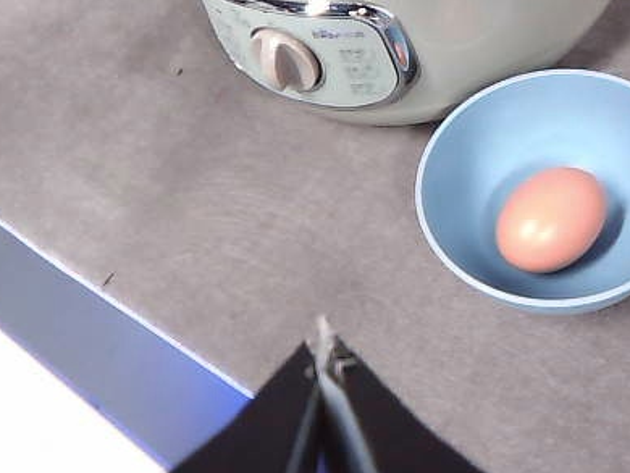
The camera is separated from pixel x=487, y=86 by 37 cm.
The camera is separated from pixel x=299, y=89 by 38 cm.
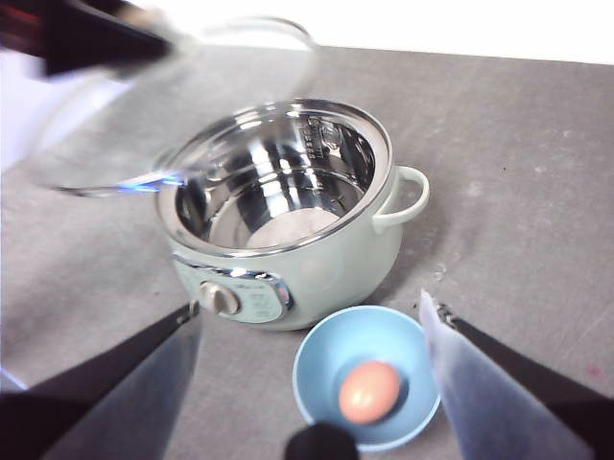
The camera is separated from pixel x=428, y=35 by 78 cm.
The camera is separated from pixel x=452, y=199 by 53 cm.
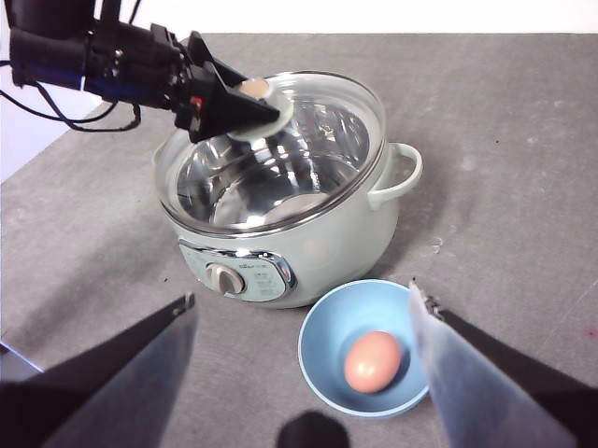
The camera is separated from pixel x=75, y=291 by 54 cm.
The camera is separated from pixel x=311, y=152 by 51 cm.
